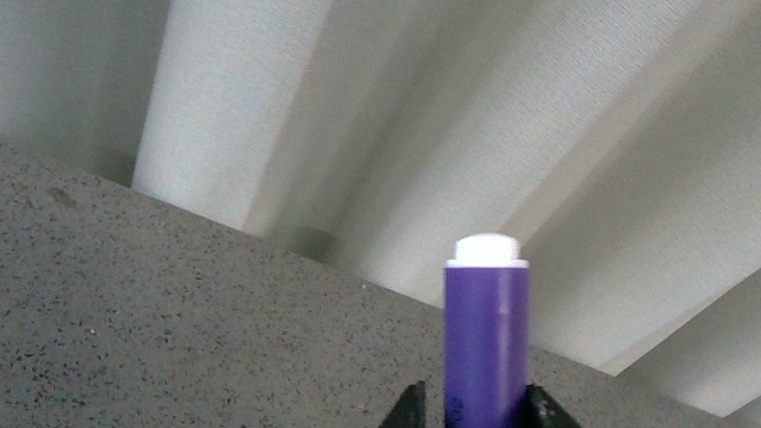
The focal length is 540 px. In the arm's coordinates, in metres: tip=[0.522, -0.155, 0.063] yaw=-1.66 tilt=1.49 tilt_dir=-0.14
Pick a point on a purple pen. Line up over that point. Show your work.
Purple pen: pixel (488, 275)
Spot straight below the gripper: (467, 405)
Offset right in the picture ≈ -0.012 m, after correcting for the viewing angle (in raw pixels, the point is right of the landing spot)
Offset up in the picture ≈ 0.002 m
Picture right, in the arm's axes = (cos(yaw), sin(yaw)) = (cos(-1.66), sin(-1.66)) = (-0.089, -0.996)
Picture up, in the arm's axes = (-sin(yaw), cos(yaw)) = (0.996, -0.089)
Move = offset right * picture right + offset up * picture up = -0.012 * (-0.089, -0.996) + 0.002 * (0.996, -0.089) = (0.003, 0.012) m
Goal = tip + move = (0.522, -0.155) + (0.003, 0.012) = (0.525, -0.143) m
Distance to move = sqrt(0.003^2 + 0.012^2) = 0.012 m
Lined up before the move (within 0.02 m)? 0.012 < 0.02, so yes
